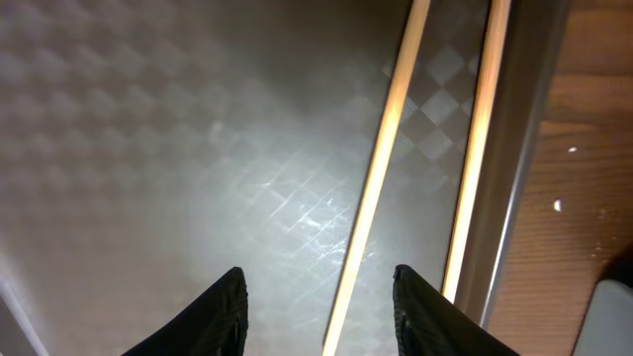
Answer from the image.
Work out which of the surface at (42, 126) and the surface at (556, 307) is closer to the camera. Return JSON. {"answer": "surface at (42, 126)"}
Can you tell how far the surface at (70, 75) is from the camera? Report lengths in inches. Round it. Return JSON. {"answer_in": 6}
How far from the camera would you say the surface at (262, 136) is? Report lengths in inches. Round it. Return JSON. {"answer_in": 6}
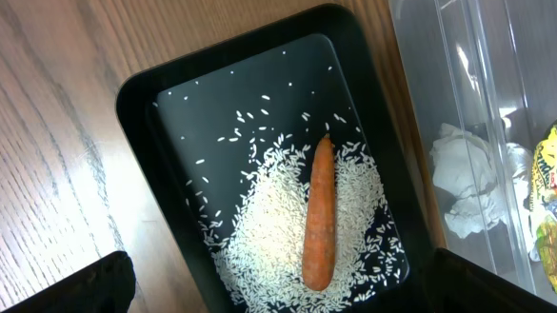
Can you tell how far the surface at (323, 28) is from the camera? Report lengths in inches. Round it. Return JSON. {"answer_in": 10}
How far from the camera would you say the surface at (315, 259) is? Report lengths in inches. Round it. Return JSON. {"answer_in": 10}
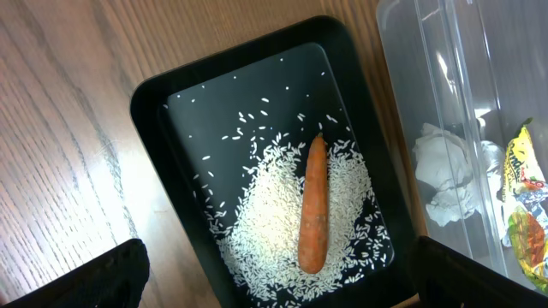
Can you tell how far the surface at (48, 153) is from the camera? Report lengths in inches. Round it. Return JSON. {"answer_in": 10}
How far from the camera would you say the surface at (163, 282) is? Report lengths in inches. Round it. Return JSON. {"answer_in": 11}
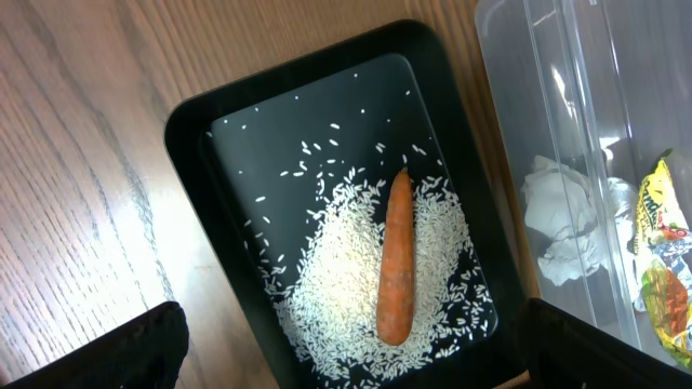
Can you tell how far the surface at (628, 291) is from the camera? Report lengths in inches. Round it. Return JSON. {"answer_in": 11}
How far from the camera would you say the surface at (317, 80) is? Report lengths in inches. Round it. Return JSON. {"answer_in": 10}
